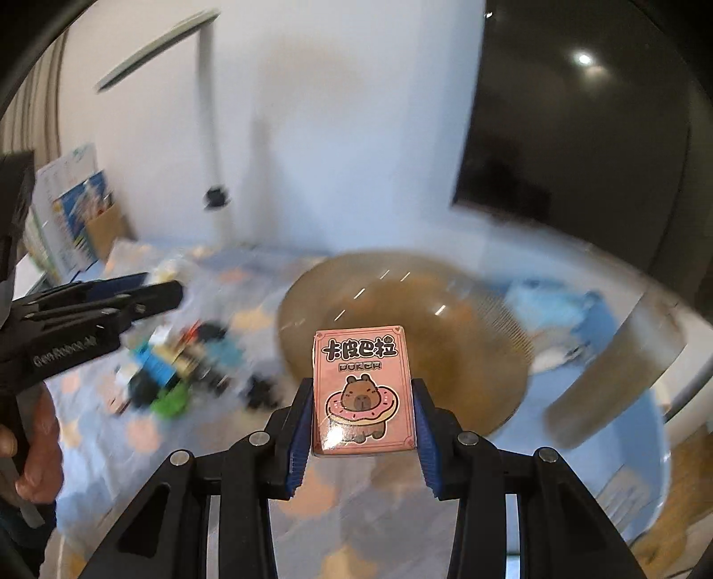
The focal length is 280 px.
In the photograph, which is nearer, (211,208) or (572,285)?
(211,208)

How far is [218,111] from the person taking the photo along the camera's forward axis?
1.030ft

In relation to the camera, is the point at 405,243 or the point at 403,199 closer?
the point at 403,199

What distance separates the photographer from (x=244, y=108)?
31.3 cm

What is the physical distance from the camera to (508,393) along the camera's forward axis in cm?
25.1

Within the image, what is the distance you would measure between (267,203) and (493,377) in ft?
1.433

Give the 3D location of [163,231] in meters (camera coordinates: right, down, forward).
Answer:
(-0.438, -0.186, 0.482)

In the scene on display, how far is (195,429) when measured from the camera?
0.233 m

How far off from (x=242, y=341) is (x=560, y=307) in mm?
479

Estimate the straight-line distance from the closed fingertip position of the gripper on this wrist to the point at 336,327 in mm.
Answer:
214

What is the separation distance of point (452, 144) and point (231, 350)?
40.8 centimetres

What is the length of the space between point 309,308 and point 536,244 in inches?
15.53

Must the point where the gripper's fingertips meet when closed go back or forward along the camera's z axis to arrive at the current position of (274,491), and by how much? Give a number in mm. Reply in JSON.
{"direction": "back", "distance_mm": 68}

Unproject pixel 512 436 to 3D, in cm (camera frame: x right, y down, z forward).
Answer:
(17.4, 13.8, 25.4)

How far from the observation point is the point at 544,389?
30.6cm

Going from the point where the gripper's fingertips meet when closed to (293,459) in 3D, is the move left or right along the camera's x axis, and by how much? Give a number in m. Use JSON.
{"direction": "left", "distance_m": 0.020}

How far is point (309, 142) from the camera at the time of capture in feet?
1.151

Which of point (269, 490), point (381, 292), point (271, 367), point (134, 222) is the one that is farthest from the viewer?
point (134, 222)

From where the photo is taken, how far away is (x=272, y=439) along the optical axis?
0.075 meters

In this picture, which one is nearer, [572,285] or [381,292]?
[381,292]

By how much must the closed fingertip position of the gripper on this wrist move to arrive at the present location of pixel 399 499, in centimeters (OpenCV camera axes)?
(3.6, 12.9, 7.6)

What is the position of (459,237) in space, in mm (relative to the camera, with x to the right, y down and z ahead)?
(167, -129, 424)

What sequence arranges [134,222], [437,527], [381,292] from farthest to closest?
1. [134,222]
2. [381,292]
3. [437,527]

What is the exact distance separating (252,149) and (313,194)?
0.133 m

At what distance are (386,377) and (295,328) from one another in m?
0.185

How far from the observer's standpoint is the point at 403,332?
122 millimetres

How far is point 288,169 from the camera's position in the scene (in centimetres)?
38.4
